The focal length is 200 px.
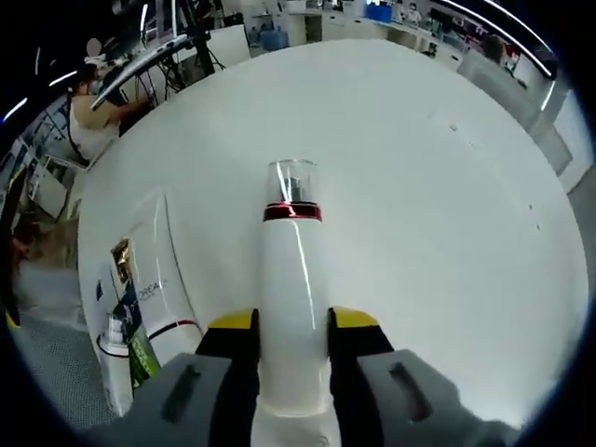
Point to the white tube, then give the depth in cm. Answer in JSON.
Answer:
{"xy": [154, 279], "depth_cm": 11.4}

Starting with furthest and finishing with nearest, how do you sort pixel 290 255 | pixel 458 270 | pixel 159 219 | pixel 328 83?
pixel 328 83
pixel 159 219
pixel 458 270
pixel 290 255

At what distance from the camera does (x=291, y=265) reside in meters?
0.101

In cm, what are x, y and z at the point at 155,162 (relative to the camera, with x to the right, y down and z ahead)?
(-19.6, -8.3, 21.0)

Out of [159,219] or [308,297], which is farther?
[159,219]

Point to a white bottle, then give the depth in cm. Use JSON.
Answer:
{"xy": [292, 262], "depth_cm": 10.2}

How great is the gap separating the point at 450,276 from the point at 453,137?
20.6cm

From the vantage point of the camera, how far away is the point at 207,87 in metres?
0.300

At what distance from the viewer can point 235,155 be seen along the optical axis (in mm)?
194

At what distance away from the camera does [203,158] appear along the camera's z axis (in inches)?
7.79

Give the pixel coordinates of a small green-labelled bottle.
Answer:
(142,356)

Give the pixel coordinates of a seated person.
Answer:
(88, 121)

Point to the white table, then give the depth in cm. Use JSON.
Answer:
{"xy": [447, 186], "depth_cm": 16.0}

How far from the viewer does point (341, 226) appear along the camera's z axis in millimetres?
151

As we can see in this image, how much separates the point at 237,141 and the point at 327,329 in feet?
0.673

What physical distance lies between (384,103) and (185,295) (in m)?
0.330

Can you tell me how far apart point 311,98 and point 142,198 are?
25.9cm

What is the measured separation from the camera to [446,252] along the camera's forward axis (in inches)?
5.19

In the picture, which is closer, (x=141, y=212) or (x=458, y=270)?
(x=458, y=270)

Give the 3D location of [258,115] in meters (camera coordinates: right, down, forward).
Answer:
(-0.050, -0.139, 0.224)

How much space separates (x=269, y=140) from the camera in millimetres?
200

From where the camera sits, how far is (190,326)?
103mm
